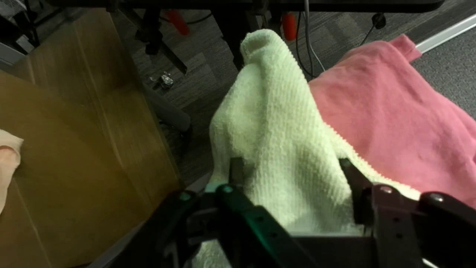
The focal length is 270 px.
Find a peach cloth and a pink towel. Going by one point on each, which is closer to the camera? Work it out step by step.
Peach cloth: pixel (10, 142), depth ≈ 35.8 cm
Pink towel: pixel (407, 129), depth ≈ 15.3 cm
Depths: 15.3 < 35.8
Closer: pink towel
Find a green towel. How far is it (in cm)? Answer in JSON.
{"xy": [270, 130], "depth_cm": 14.3}
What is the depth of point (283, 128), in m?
0.142
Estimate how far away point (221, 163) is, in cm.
15.8
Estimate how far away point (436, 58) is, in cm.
17.0
